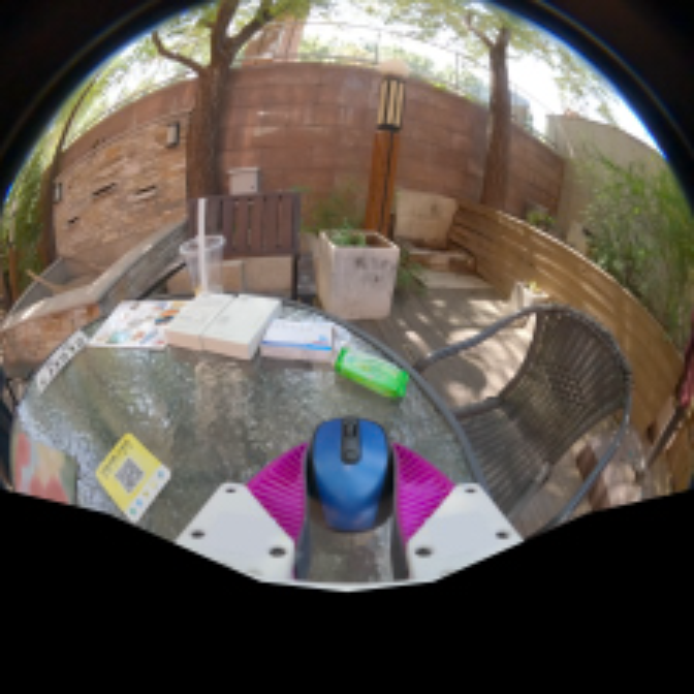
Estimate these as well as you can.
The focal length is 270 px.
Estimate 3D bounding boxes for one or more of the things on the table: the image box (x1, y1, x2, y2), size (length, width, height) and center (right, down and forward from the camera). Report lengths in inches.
- green plastic bottle: [335, 347, 409, 397], [3.7, 1.5, 0.8], [1.2, 1.4, 13.1] in

